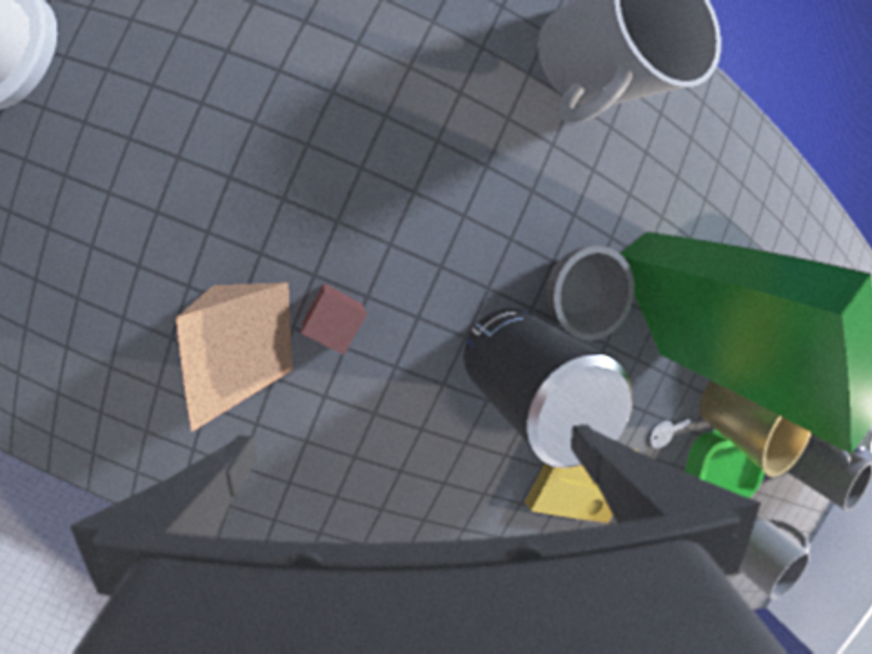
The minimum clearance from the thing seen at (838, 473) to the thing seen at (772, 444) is 12.5 centimeters.
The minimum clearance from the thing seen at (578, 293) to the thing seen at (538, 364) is 0.7 centimeters.
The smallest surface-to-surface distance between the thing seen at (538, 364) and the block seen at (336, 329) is 7.8 centimeters.
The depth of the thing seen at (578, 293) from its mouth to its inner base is 2.6 centimeters.
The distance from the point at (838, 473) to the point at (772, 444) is 16.2 centimeters.
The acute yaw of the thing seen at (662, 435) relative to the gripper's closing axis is 31°.
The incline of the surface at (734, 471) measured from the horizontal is 0°.
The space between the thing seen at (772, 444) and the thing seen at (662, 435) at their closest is 1.5 centimeters.
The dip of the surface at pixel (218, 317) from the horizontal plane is 61°.
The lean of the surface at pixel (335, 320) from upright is 90°.
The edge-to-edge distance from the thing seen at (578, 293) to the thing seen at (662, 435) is 13.4 centimeters.
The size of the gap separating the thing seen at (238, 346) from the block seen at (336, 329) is 0.9 centimeters.
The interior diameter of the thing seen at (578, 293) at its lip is 5.9 centimeters.
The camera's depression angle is 70°.
